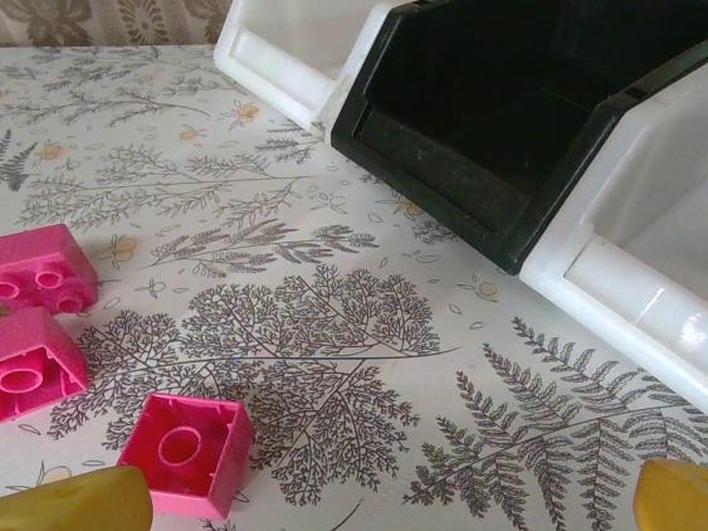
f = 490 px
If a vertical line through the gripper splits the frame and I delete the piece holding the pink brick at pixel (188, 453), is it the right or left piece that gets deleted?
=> left
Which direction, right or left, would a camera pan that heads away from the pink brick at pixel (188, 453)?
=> right
